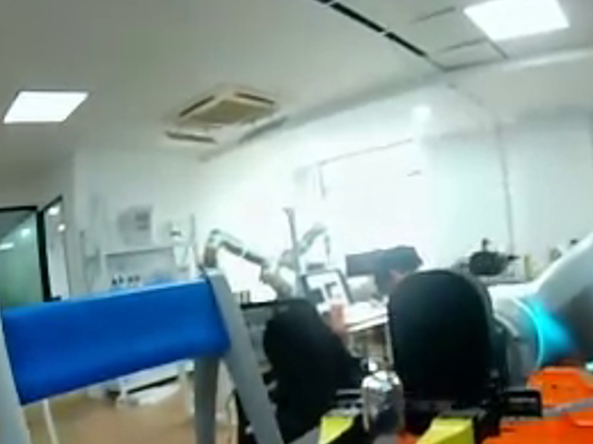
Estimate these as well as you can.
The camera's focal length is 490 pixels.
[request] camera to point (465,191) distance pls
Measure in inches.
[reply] ~214.0 inches
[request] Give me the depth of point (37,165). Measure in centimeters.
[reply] ~498.3 centimeters
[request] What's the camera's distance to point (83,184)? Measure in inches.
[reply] ~187.1 inches
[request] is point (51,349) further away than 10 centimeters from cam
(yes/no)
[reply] yes
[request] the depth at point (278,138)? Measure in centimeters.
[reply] ~535.3 centimeters
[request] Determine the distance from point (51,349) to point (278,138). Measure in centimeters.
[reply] ~513.9 centimeters
